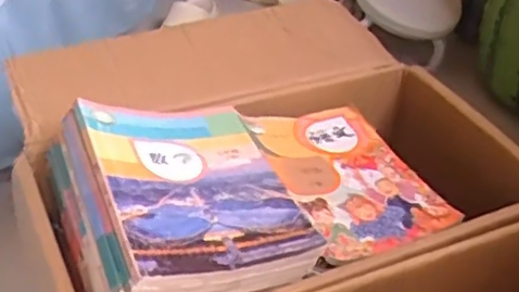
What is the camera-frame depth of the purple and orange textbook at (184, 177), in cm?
69.5
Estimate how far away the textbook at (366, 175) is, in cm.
80.6
